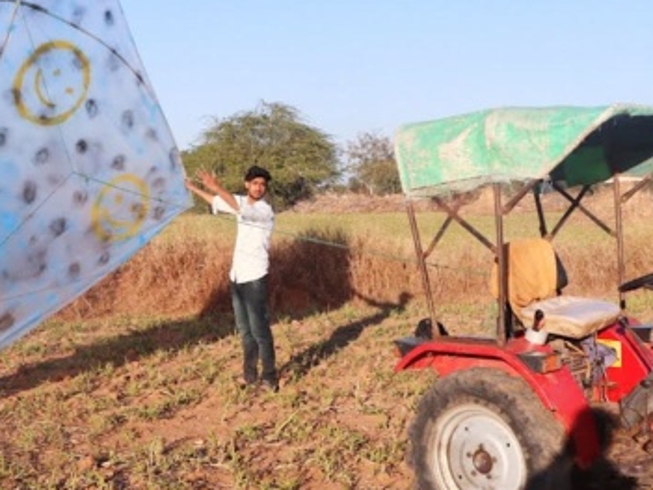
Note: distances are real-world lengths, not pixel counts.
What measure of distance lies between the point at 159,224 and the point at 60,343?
3.45 metres

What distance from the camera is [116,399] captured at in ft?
23.2

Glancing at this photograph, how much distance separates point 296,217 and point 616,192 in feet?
43.7

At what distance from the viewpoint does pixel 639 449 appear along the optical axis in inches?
161

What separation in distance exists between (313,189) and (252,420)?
51.8ft

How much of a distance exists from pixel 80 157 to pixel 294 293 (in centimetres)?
697

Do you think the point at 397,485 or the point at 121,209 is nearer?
the point at 397,485

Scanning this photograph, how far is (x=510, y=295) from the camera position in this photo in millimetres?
4439

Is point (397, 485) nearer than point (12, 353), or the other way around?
point (397, 485)

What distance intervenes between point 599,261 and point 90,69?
953cm

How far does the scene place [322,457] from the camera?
17.6 ft

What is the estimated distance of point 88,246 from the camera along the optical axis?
648 cm

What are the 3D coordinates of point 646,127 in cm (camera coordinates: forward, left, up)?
(468, -165, 61)

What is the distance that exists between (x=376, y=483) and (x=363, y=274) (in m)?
8.15

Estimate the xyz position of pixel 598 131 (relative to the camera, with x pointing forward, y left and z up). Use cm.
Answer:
(450, -135, 56)

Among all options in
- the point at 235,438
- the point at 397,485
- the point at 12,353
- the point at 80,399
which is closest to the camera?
the point at 397,485

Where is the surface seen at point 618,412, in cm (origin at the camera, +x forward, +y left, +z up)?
(425, -137, -79)

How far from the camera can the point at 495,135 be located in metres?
4.04

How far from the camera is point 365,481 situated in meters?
5.03

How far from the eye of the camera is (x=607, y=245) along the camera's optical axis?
1411 centimetres

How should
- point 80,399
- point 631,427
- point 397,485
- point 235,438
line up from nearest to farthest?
point 631,427 → point 397,485 → point 235,438 → point 80,399

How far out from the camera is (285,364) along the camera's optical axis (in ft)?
27.1
